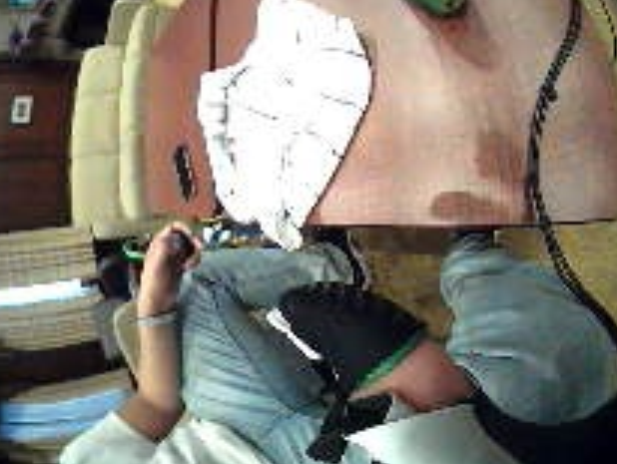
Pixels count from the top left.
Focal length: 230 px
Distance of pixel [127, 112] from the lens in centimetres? 104.2 centimetres, roughly.
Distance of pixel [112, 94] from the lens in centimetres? 125.7 centimetres, roughly.
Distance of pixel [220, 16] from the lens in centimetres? 36.5 centimetres, roughly.
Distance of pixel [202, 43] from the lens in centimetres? 41.6 centimetres, roughly.
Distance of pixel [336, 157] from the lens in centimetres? 26.4 centimetres, roughly.
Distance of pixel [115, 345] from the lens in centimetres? 142.1 centimetres, roughly.
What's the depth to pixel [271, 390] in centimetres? Looks like 36.1 centimetres.
